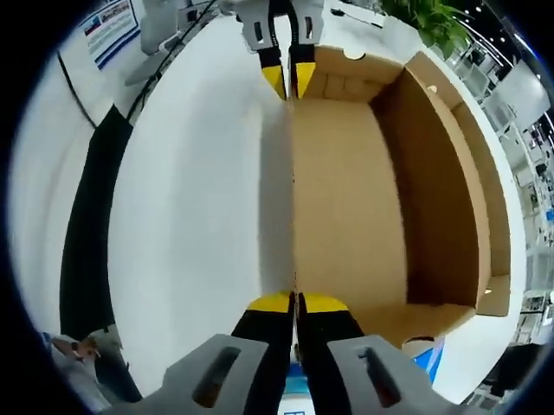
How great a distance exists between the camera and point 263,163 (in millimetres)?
194

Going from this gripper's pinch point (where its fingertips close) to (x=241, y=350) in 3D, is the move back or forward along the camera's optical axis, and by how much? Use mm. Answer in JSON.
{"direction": "back", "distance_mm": 78}

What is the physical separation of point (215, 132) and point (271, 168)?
9.0cm

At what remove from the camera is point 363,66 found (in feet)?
0.519

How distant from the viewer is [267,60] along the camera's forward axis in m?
0.138

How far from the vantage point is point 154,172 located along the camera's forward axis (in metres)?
0.182

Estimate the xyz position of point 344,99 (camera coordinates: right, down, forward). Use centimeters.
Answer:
(8.0, -16.2, 22.3)

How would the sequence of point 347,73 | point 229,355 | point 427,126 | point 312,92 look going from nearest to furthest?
point 229,355 < point 427,126 < point 347,73 < point 312,92

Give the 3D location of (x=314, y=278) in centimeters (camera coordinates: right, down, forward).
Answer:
(2.3, 6.5, 16.5)

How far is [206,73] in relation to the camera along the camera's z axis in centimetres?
23.7

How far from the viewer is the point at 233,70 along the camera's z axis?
0.786ft

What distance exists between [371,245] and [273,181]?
12.4 cm

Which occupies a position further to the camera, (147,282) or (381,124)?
(381,124)

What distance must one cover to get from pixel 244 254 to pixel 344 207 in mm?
111

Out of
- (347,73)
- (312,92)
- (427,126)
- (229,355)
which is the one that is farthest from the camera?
(312,92)

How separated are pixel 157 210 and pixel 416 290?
0.313 m

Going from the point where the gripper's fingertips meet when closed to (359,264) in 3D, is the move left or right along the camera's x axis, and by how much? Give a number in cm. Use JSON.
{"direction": "right", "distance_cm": 5.9}

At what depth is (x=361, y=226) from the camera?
179 millimetres

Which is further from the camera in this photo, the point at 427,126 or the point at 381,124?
the point at 381,124

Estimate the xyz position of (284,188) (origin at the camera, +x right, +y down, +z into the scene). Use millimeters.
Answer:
(-6, -24, 189)

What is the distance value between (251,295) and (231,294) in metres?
0.020

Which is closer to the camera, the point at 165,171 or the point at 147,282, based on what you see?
the point at 147,282

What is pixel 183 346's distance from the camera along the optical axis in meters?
0.135

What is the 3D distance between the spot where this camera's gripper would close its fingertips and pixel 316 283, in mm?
42

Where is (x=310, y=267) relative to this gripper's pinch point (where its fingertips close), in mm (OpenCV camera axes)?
(8, -2, 39)

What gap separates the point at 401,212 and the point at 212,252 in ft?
0.694

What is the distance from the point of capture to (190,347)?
13.5 cm
